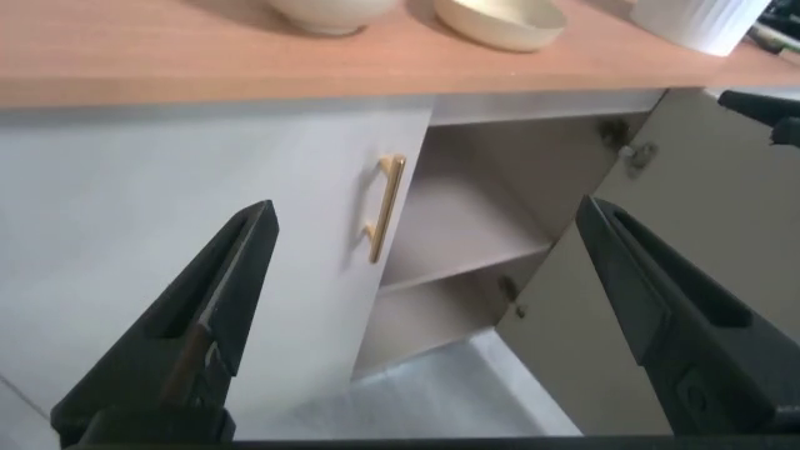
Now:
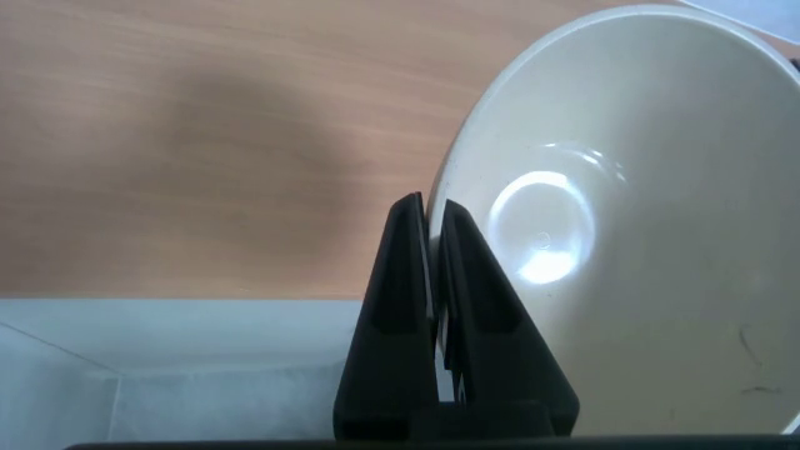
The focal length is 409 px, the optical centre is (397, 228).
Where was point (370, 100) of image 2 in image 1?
out of view
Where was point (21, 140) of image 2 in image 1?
out of view
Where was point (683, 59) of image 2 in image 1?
out of view
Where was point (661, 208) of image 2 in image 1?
out of view
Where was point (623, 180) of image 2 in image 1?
out of view
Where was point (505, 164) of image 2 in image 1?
out of view
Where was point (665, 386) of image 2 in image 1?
out of view
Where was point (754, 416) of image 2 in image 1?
out of view
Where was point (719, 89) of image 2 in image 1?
out of view
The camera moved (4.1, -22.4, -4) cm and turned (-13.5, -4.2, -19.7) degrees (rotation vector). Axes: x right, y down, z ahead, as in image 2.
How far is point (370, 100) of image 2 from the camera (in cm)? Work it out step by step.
In image 1: out of view, so can't triangulate
Depth by eye ≈ 35.7 cm
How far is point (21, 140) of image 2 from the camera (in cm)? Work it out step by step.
In image 1: out of view, so can't triangulate
Depth by eye ≈ 23.3 cm
